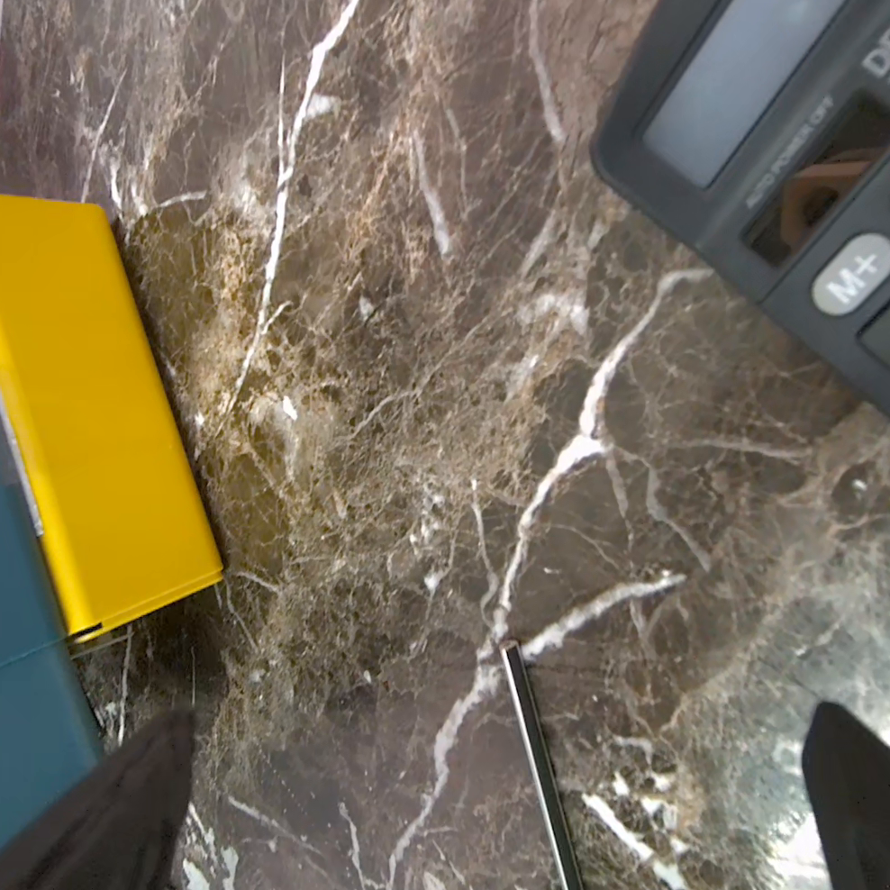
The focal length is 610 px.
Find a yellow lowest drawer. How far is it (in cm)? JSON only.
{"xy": [128, 540], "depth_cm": 27.9}
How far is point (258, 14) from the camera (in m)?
0.252
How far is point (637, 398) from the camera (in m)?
0.183
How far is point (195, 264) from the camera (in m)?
0.305
